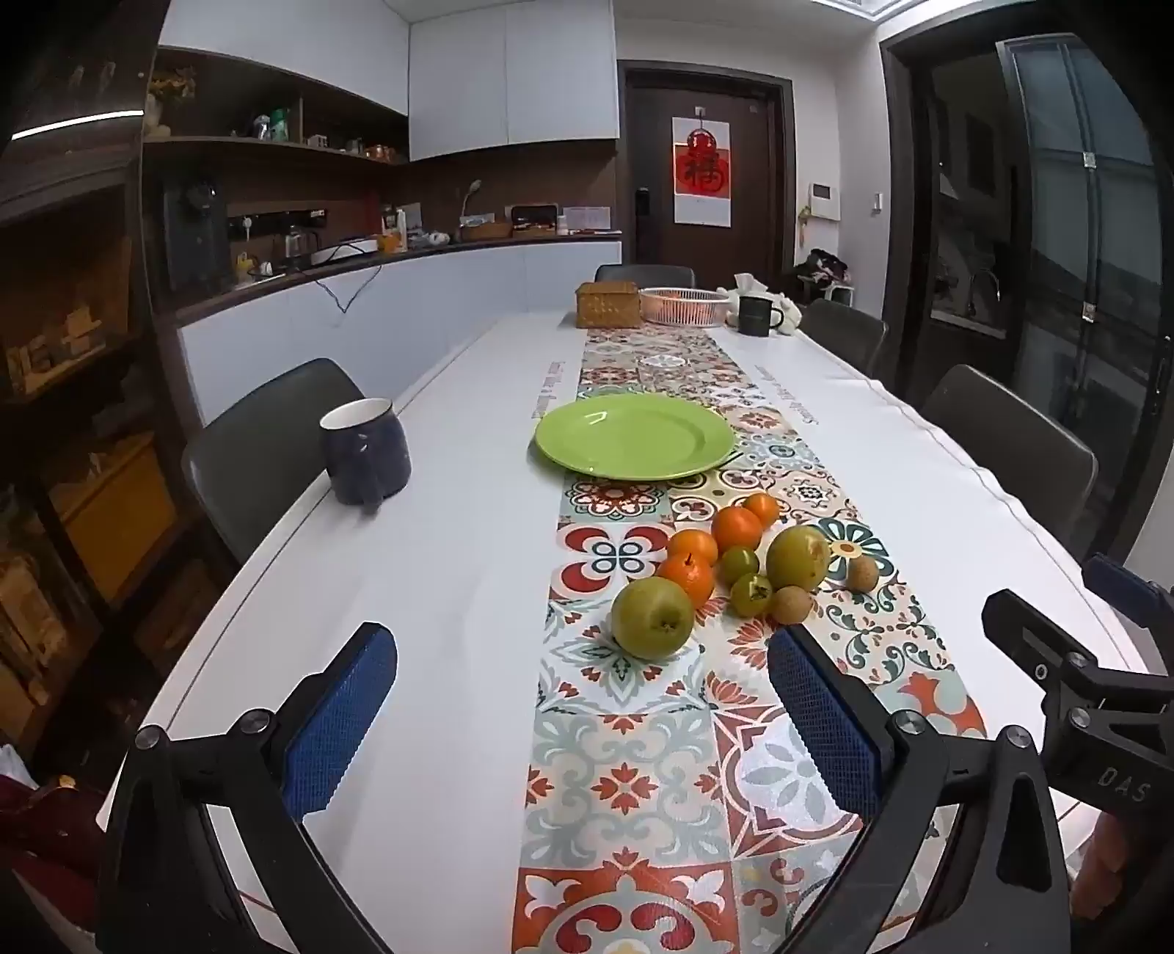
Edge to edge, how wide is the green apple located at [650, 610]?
About 4.8cm across.
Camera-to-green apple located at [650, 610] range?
I'd estimate 24.3cm.
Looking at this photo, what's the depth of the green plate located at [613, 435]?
51.4cm, roughly.
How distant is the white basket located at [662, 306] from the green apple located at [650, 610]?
Just about 102.0cm.
